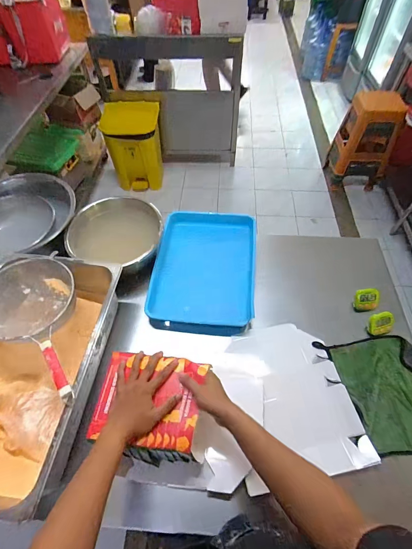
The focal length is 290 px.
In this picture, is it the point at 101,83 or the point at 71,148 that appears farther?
the point at 101,83

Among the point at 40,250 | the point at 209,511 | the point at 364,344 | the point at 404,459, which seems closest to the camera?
the point at 404,459

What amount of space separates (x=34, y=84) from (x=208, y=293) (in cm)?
191.8

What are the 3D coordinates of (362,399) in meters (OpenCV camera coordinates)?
(0.370, 0.297, 0.688)

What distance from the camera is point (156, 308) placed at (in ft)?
2.776

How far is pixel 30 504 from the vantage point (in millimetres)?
478

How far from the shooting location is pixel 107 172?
8.378 feet

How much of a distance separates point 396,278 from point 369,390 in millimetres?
1417

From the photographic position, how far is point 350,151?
2.162 m

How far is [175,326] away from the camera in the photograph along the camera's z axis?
2.729 ft

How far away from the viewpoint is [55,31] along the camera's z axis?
5.701 feet

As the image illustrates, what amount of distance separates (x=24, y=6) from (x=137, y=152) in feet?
3.044

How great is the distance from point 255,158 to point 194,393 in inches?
101.28

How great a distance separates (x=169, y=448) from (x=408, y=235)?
6.386 feet

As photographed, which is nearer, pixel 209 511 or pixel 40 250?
pixel 209 511

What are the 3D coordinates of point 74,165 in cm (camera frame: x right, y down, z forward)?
(-91.0, -75.4, 200.3)

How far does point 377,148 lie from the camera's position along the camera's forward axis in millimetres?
2000

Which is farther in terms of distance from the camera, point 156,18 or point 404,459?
point 156,18

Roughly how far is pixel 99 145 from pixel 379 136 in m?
2.096

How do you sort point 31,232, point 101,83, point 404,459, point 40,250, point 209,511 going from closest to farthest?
point 404,459, point 209,511, point 40,250, point 31,232, point 101,83

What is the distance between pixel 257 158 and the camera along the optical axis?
8.943 ft

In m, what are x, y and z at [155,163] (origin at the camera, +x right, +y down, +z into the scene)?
(-0.390, -0.856, 2.234)

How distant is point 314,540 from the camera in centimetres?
40.4
